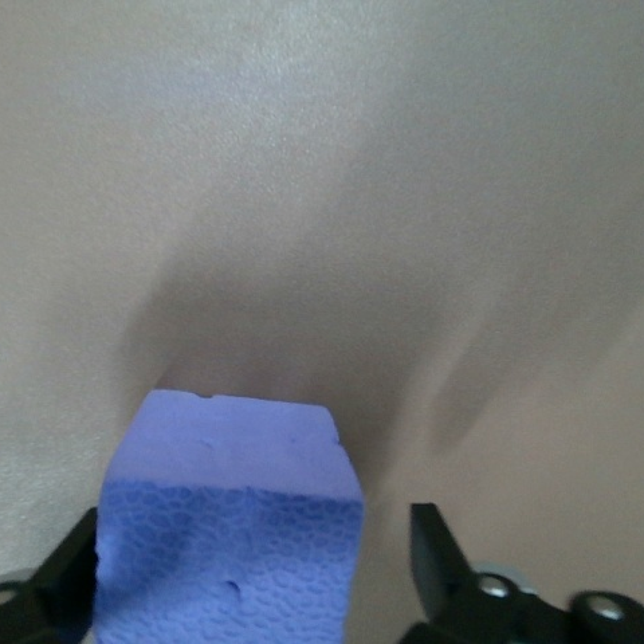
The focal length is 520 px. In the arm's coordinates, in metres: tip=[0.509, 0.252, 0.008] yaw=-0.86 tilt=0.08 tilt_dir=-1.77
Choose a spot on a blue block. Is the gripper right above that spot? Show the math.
Blue block: at (230, 523)
Where the gripper would land: (265, 513)
Offset right in the image: about -0.007 m
Offset up in the image: about 0.026 m
Image right, in the arm's axes = (cos(yaw), sin(yaw)) = (cos(-0.86), sin(-0.86)) = (0.652, -0.758)
Image up, in the arm's axes = (-sin(yaw), cos(yaw)) = (0.758, 0.652)
Move = offset right * image right + offset up * image up = -0.007 * (0.652, -0.758) + 0.026 * (0.758, 0.652) = (0.015, 0.022) m
Goal = tip + move = (0.509, 0.252) + (0.015, 0.022) = (0.524, 0.274) m
Length of the move = sqrt(0.015^2 + 0.022^2) = 0.027 m
Lined up (within 0.02 m)? 0.027 >= 0.02, so no
